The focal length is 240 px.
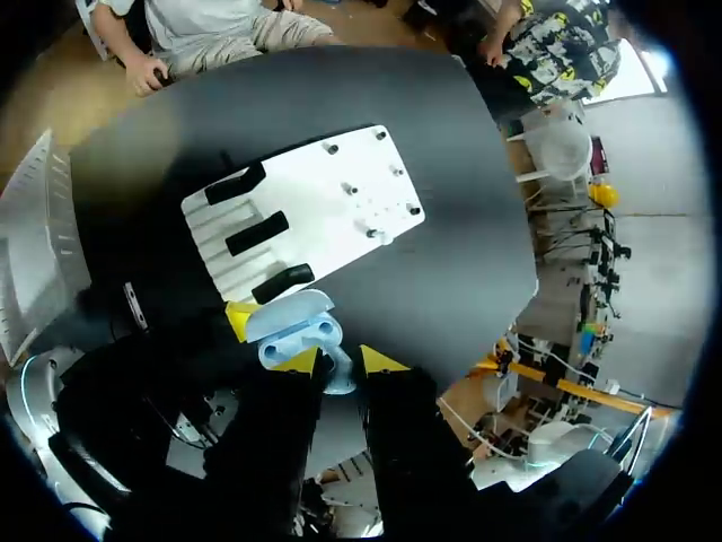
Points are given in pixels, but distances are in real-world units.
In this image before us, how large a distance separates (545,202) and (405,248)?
2742 millimetres

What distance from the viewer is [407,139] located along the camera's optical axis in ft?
1.104

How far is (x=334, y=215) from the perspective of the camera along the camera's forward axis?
29.1 centimetres

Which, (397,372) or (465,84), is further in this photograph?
(465,84)

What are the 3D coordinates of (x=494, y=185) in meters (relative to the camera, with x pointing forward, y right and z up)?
(0.429, 0.319, 0.169)

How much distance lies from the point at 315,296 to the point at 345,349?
21.7cm

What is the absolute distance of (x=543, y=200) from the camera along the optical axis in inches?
76.97

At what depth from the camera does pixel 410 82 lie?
33.8cm

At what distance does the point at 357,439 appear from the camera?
32.3 centimetres

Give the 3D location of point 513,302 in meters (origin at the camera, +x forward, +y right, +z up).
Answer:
(0.477, 0.406, -0.095)

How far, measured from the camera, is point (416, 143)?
0.343m

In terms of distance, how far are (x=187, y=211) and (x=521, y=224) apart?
26.50 inches

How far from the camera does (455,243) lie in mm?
380

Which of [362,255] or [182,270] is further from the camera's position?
[362,255]

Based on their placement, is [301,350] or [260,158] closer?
[301,350]

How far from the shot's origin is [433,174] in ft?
1.175

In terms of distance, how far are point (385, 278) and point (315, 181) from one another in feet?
0.525
